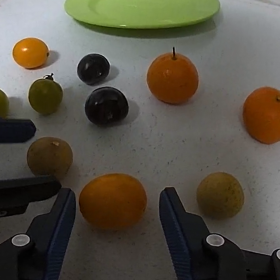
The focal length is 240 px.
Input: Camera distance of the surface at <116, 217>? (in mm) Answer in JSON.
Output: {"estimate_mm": 113}
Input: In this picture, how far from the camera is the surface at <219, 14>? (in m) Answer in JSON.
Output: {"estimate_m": 0.312}
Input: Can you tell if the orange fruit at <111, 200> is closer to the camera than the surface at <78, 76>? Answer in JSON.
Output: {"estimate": true}
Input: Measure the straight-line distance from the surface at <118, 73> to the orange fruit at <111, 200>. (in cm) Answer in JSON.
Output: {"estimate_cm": 14.0}
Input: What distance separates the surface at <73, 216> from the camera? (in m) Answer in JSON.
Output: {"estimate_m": 0.107}
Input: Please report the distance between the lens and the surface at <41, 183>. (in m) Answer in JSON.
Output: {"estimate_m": 0.120}
